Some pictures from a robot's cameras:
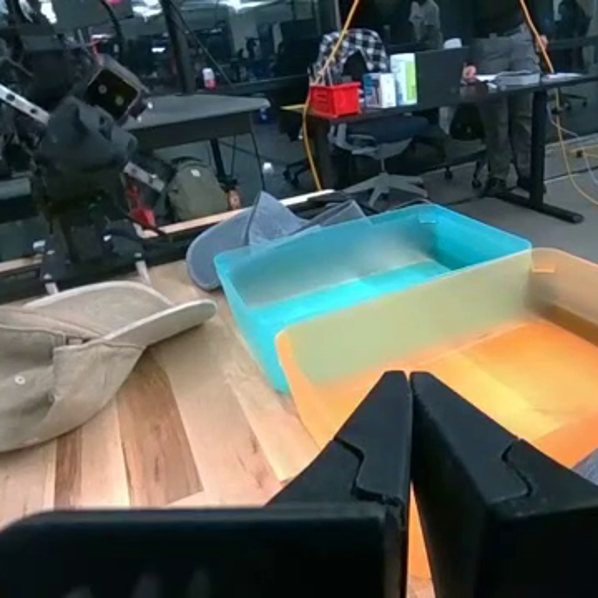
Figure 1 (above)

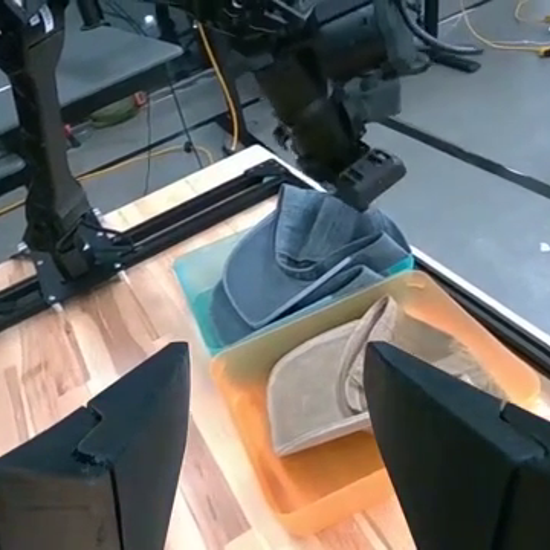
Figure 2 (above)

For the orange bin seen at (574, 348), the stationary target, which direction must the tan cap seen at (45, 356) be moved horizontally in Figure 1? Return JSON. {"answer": "right"}
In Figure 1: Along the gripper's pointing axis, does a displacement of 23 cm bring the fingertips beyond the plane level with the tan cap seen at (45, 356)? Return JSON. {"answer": false}
